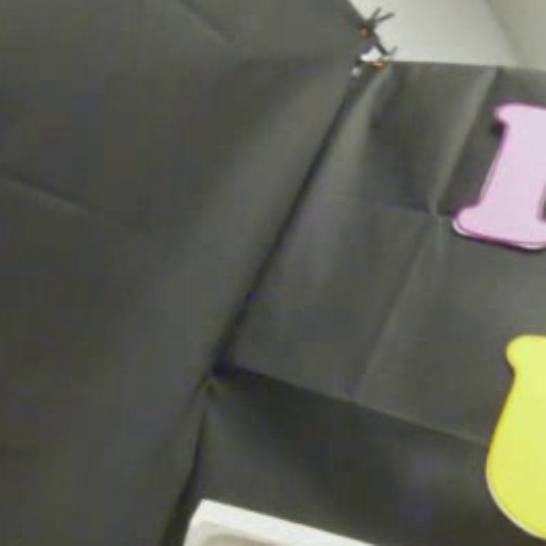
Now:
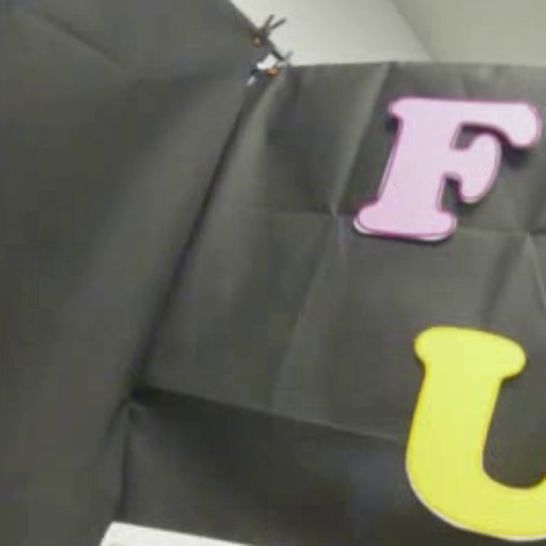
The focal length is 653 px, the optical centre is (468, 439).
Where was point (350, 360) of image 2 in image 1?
[440, 359]
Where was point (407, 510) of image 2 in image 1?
[483, 513]
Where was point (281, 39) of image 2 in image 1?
[386, 34]
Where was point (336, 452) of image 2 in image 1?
[417, 449]
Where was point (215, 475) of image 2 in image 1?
[290, 461]
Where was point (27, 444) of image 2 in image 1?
[103, 413]
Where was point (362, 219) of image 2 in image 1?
[462, 221]
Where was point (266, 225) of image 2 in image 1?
[365, 218]
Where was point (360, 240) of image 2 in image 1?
[458, 241]
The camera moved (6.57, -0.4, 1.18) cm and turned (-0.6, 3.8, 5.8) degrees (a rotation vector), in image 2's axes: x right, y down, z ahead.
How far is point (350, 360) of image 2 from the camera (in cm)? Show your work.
Same point in image 1: (440, 359)
Lens distortion: too large to triangulate
Depth by eye ≈ 111.6 cm
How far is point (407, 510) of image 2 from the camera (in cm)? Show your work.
Same point in image 1: (483, 513)
Lens distortion: too large to triangulate
Depth by eye ≈ 105.6 cm
